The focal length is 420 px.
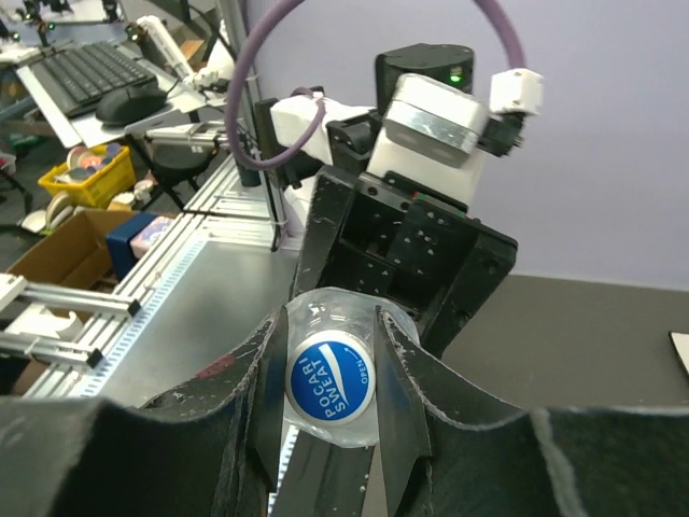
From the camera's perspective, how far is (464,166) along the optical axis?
211 mm

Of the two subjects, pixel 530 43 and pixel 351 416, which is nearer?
pixel 351 416

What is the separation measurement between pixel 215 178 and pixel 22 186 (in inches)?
93.95

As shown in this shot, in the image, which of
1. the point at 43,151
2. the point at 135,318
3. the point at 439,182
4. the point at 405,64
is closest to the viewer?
the point at 439,182

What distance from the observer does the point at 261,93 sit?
0.736m

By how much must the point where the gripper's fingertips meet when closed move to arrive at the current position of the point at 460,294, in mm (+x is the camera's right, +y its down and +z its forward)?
(65, -3, 74)

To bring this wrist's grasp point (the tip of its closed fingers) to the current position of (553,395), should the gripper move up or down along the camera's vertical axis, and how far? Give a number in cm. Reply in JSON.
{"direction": "down", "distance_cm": 18.2}

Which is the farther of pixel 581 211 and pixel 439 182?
pixel 581 211

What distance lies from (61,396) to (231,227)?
48.0cm

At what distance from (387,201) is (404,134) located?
4.6cm

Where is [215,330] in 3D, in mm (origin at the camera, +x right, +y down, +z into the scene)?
(-237, 125, 776)

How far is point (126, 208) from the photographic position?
252.8 cm

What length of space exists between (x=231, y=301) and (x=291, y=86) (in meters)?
0.412

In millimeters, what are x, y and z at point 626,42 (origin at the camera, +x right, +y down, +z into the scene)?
(384, -299, 569)

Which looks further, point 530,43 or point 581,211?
point 581,211

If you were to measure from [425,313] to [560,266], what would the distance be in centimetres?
69.9

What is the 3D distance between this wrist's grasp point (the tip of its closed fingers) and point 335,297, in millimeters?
27

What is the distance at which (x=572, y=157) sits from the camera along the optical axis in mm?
690

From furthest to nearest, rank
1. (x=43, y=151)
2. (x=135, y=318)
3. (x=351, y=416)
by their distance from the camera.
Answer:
(x=43, y=151) → (x=135, y=318) → (x=351, y=416)

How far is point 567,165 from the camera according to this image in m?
0.700

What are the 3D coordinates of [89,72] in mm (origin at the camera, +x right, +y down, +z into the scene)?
(-426, -317, 698)

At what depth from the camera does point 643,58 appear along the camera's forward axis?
0.576m

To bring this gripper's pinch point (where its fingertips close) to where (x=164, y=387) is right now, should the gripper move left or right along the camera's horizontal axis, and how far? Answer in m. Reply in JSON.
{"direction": "left", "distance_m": 0.295}

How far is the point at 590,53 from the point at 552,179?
204mm

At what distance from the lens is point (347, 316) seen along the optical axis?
156 mm

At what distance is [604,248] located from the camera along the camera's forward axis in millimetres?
786

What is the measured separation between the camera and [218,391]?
79mm
